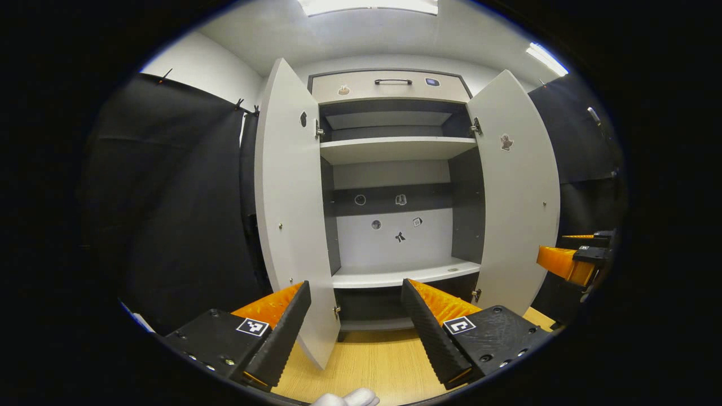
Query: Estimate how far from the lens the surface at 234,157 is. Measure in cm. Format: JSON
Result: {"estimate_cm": 78.9}
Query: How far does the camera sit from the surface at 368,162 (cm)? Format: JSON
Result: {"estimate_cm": 70.9}
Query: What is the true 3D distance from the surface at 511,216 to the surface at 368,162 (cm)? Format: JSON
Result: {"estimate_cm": 55.8}
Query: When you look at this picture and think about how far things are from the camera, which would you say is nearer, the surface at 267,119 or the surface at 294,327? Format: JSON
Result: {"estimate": "surface at 294,327"}
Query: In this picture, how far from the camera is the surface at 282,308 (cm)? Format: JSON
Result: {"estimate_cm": 9.9}
